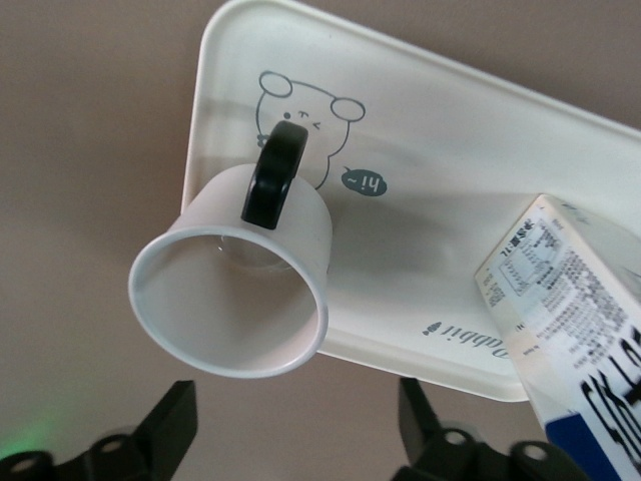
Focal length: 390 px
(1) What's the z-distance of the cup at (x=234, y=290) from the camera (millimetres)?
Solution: 250 millimetres
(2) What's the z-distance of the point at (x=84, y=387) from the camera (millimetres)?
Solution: 375 millimetres
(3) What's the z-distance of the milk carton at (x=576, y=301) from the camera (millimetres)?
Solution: 185 millimetres
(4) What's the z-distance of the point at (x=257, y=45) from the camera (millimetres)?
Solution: 199 millimetres
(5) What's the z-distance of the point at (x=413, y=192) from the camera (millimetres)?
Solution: 237 millimetres
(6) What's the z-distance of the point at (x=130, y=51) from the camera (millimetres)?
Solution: 207 millimetres
